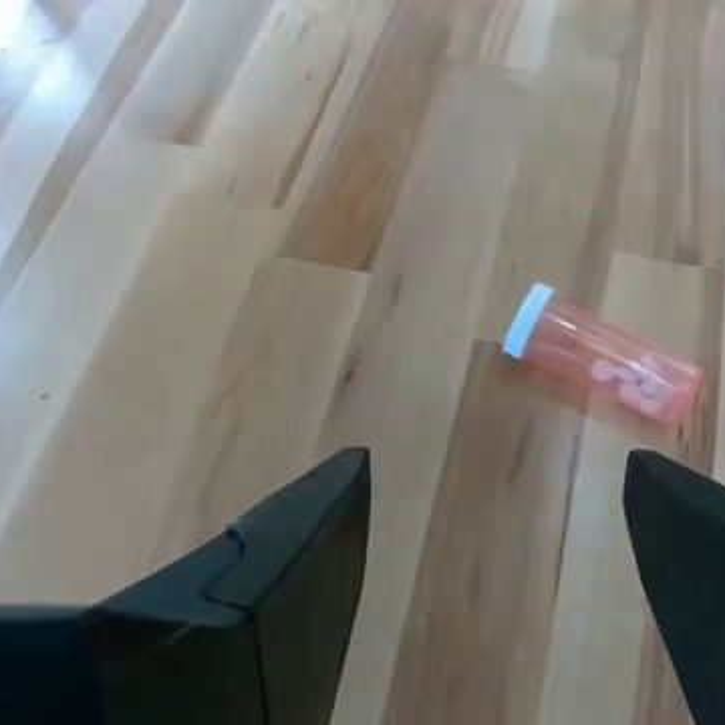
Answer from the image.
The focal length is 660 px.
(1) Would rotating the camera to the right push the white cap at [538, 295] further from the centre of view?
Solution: no
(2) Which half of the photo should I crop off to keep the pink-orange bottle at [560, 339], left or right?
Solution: left
